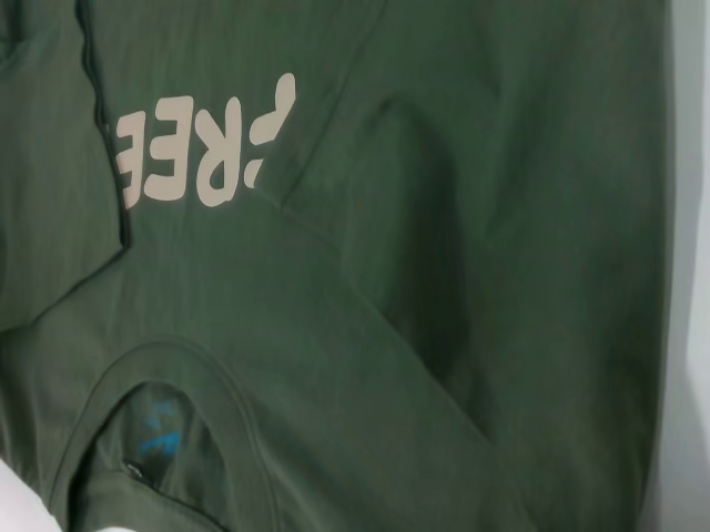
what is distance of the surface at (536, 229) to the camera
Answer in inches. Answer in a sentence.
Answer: Along the camera's viewing axis, the surface at (536, 229) is 8.1 inches out.
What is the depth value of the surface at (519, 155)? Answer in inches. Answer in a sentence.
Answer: Seen from the camera, the surface at (519, 155) lies at a depth of 8.4 inches.
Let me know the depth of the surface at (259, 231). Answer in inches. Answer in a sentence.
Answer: The surface at (259, 231) appears at a camera distance of 11.7 inches.
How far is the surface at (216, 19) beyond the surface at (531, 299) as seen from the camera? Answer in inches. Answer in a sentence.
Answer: Depth-wise, the surface at (216, 19) exceeds the surface at (531, 299) by 5.0 inches.
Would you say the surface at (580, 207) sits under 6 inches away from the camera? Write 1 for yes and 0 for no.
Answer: 0
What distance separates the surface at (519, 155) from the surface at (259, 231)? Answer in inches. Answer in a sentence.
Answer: The direct distance between the surface at (519, 155) and the surface at (259, 231) works out to 5.1 inches.
